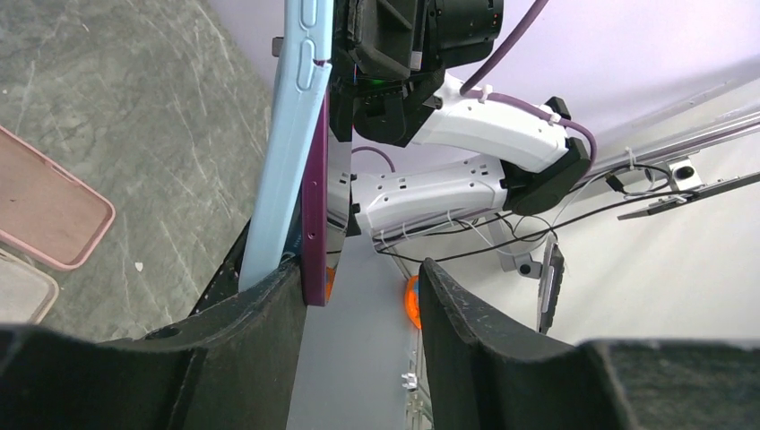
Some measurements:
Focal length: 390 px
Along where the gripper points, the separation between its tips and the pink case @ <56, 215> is 12.2 cm.
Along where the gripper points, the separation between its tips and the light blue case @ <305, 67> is 1.8 cm.
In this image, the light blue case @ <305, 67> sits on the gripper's left.
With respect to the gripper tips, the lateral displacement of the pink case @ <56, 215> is 26.8 cm to the left.
